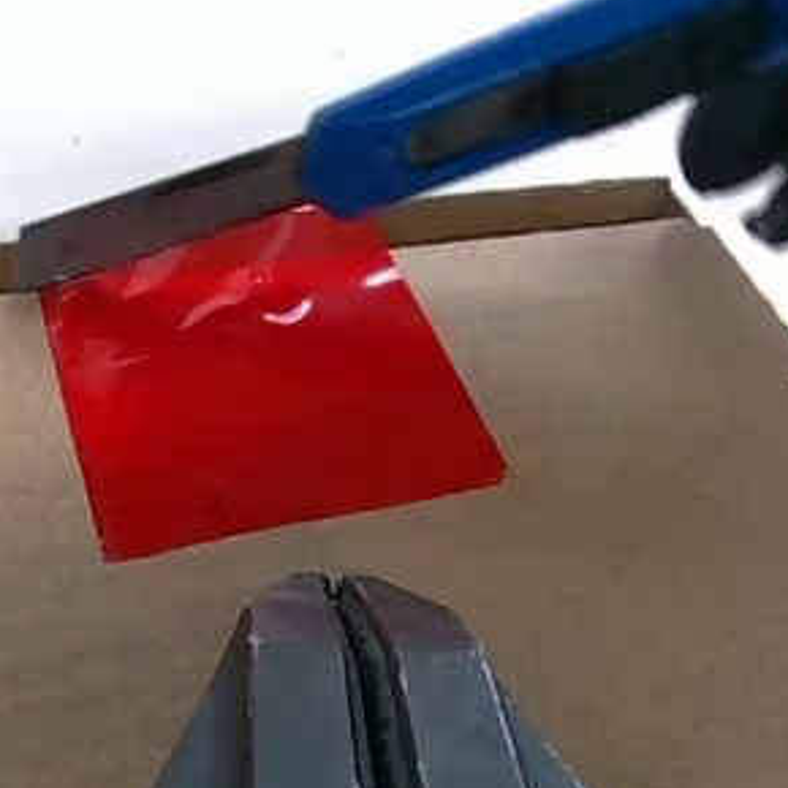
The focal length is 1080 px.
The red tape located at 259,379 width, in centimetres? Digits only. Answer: 5.2
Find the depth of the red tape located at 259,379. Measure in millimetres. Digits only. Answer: 145
